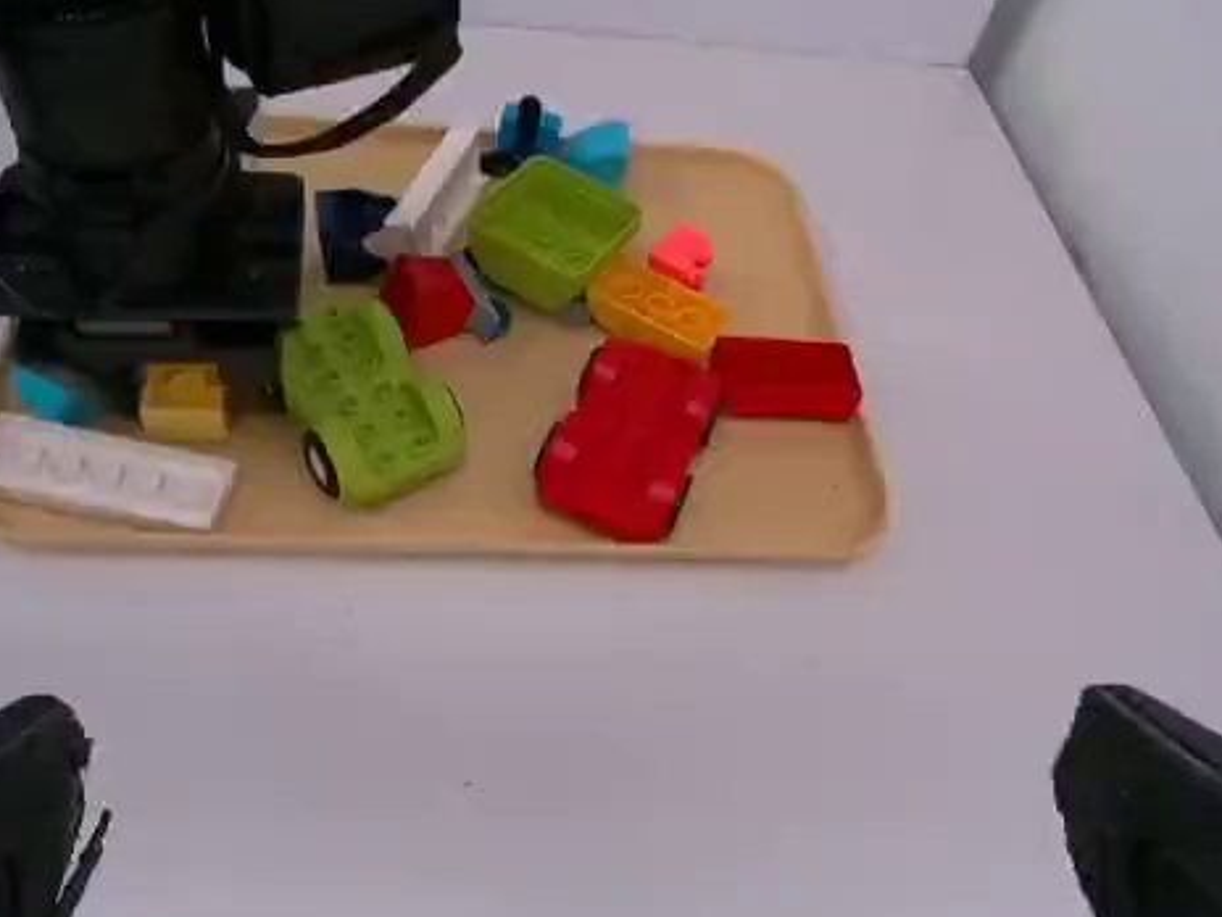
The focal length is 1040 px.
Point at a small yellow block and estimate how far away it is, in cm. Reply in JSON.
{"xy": [180, 409], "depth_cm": 40.6}
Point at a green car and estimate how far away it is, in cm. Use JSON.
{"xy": [385, 422], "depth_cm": 42.0}
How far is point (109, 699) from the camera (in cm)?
35.6
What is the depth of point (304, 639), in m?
0.381
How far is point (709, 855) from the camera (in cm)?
35.0
